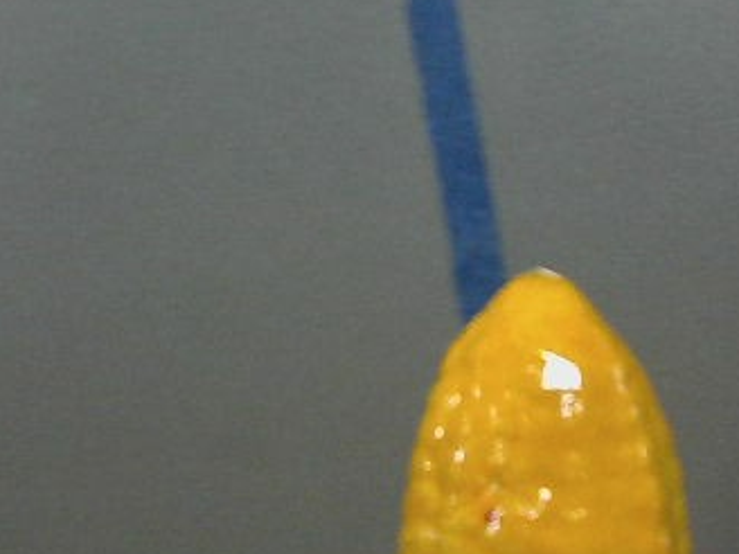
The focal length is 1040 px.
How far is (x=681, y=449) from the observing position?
0.19 m

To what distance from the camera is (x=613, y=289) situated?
0.631 feet

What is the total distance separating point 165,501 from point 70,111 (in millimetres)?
80

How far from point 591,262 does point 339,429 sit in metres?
0.06

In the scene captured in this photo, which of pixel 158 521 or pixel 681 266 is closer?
pixel 681 266

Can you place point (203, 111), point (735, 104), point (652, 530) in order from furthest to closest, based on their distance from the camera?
point (203, 111) → point (735, 104) → point (652, 530)

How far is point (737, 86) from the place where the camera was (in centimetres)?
18.7

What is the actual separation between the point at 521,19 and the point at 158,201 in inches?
3.15

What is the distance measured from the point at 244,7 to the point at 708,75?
0.09 metres

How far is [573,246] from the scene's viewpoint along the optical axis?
194mm

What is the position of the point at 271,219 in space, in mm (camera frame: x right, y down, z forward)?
(-19, -11, 206)

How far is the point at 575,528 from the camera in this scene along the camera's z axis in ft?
0.36

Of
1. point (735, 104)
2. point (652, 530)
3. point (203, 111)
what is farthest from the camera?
point (203, 111)

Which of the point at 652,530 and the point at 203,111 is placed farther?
the point at 203,111

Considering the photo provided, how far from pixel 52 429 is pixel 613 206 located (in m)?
0.12

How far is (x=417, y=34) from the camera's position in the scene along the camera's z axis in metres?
0.20

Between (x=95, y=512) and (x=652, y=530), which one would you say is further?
(x=95, y=512)

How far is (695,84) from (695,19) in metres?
0.01

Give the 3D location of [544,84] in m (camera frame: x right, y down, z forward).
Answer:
(0.033, -0.037, 0.194)

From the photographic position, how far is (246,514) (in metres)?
0.21

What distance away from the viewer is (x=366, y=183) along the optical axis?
202 millimetres

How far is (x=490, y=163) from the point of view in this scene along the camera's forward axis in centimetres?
19.7

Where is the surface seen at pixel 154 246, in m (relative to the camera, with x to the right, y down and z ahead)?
(-0.042, -0.006, 0.211)
